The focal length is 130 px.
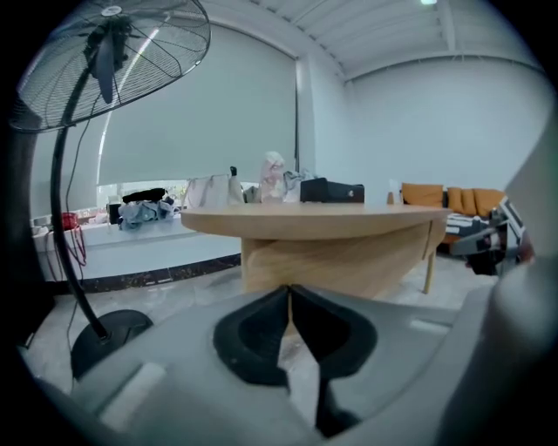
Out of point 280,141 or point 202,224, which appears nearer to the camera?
point 202,224

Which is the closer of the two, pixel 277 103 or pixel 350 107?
pixel 277 103

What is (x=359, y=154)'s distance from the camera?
1.720 metres

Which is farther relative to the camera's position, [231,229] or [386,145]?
[386,145]

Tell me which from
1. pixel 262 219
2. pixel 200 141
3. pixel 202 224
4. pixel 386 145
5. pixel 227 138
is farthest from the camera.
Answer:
pixel 386 145

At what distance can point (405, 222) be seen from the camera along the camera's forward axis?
9.4 centimetres

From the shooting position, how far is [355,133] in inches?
66.89

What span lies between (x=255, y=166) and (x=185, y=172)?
22.57 inches

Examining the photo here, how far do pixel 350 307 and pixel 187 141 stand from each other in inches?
45.40

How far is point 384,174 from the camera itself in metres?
1.512

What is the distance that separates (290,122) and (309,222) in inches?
63.52

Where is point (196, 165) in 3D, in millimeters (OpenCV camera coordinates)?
(-626, -391, 800)

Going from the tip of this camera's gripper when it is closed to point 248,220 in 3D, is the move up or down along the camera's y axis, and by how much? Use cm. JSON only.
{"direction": "up", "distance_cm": 5.3}

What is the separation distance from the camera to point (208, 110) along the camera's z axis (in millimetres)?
759

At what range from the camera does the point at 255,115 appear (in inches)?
39.50

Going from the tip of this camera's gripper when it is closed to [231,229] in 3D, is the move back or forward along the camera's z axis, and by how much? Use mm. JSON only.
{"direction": "back", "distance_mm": 30}

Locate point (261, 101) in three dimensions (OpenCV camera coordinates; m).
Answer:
(-0.216, -1.159, 1.010)

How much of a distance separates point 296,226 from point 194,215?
0.083 m

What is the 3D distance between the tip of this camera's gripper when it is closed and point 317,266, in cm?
2.5

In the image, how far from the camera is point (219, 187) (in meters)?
0.718

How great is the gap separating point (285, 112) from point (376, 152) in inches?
53.58

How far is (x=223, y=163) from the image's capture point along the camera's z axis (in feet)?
3.031

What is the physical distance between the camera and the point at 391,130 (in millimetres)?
1295

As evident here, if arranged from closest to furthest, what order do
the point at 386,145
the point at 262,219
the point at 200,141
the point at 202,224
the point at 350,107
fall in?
the point at 262,219 → the point at 202,224 → the point at 200,141 → the point at 386,145 → the point at 350,107

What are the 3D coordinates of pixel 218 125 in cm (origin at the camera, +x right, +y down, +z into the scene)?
(-51.6, -75.0, 83.4)

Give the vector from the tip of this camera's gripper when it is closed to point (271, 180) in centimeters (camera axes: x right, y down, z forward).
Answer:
(-5.0, -18.6, 31.6)

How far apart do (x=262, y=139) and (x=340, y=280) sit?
4.245ft
